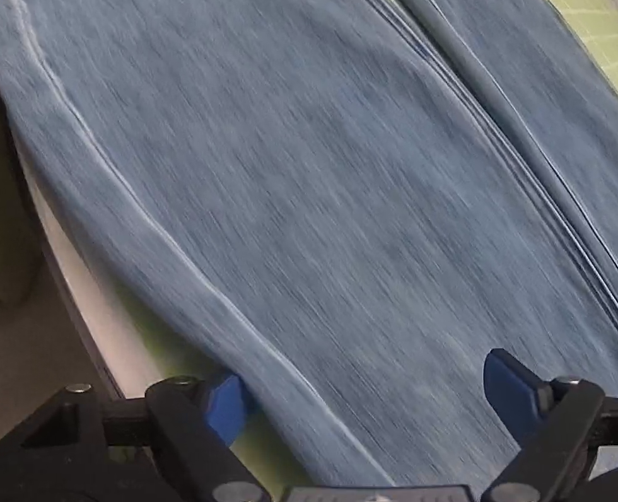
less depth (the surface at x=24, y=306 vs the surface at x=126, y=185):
the surface at x=126, y=185
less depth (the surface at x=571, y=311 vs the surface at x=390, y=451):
the surface at x=390, y=451
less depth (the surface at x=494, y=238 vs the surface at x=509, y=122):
the surface at x=494, y=238
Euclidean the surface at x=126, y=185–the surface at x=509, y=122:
22.1 cm
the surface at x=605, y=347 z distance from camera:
22.8 cm
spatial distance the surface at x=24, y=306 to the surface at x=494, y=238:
82.4 cm
